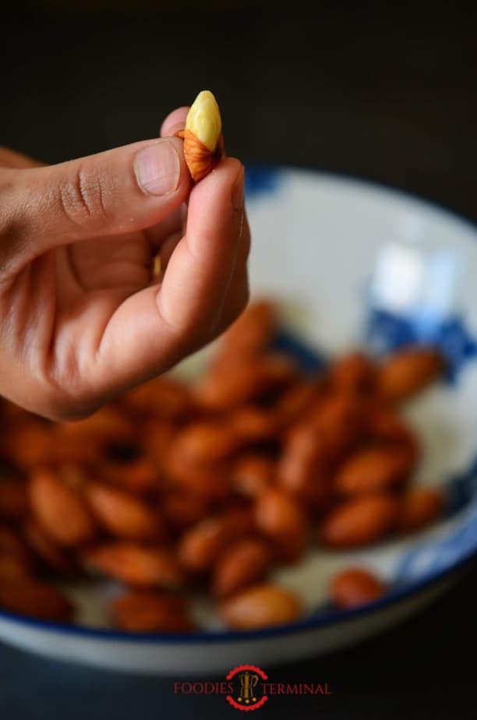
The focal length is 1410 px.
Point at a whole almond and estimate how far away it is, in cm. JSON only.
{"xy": [135, 564], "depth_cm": 39.5}
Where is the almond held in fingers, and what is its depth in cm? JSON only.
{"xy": [203, 135], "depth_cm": 28.5}
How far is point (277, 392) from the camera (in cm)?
46.9
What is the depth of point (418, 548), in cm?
40.8
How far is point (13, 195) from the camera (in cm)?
30.2
